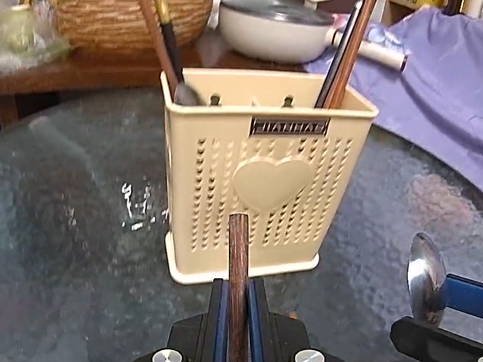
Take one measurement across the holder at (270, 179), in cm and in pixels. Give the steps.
Physical size ≈ 17.0 cm
Edges: (268, 71), (274, 273)
Size in the image = √((274 − 268)² + (273 − 71)²) = 202 px
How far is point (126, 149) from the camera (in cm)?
45.6
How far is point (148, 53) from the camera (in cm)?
74.6
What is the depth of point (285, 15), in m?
0.727
